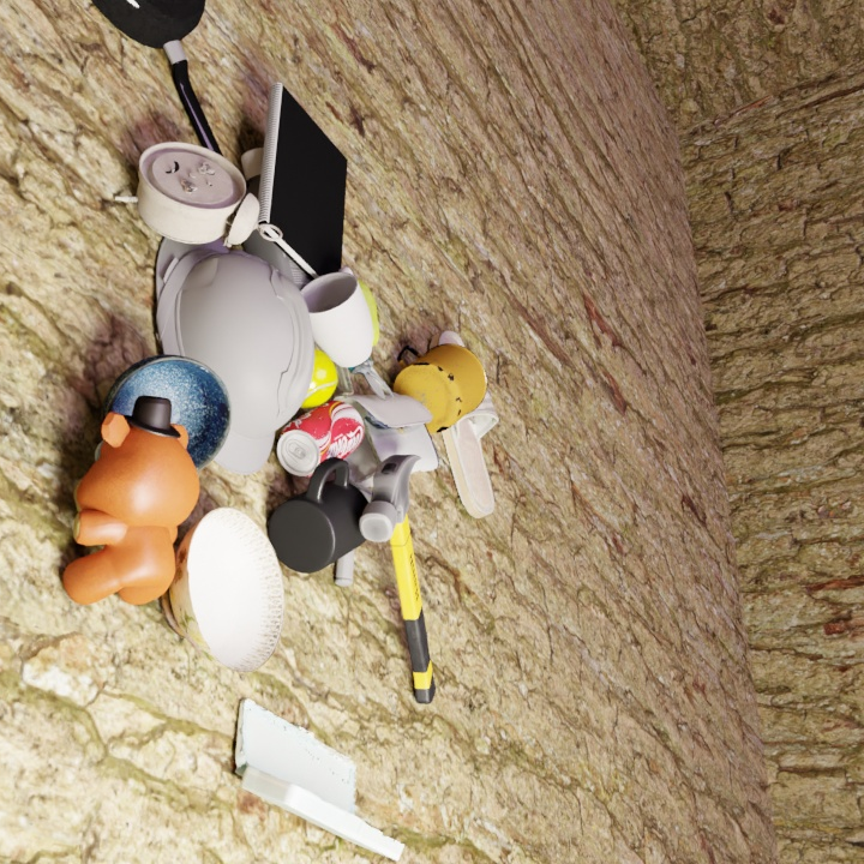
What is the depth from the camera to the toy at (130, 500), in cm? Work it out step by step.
Opposite edges: (155, 397), (90, 604)
Real size across the view: about 17.8 cm
Size in the image = sqrt((155 - 90)^2 + (604 - 397)^2) = 217 px
Focal length: about 1100 px
Distance from the camera = focal length * real size / size in the image = 1100 * 17.8 / 217 = 90.2 cm
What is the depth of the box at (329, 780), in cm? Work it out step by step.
Opposite edges: (233, 756), (404, 846)
Real size across the view: about 18.3 cm
Size in the image = sqrt((404 - 233)^2 + (846 - 756)^2) = 193 px
Distance from the camera = focal length * real size / size in the image = 1100 * 18.3 / 193 = 104.3 cm
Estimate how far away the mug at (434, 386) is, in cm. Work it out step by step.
Opposite edges: (397, 393), (463, 346)
Real size across the view: about 10.7 cm
Size in the image = sqrt((463 - 397)^2 + (393 - 346)^2) = 81 px
Distance from the camera = focal length * real size / size in the image = 1100 * 10.7 / 81 = 145.3 cm
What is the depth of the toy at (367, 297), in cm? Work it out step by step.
Opposite edges: (346, 267), (377, 343)
Real size across the view: about 10.1 cm
Size in the image = sqrt((377 - 346)^2 + (343 - 267)^2) = 82 px
Distance from the camera = focal length * real size / size in the image = 1100 * 10.1 / 82 = 135.5 cm
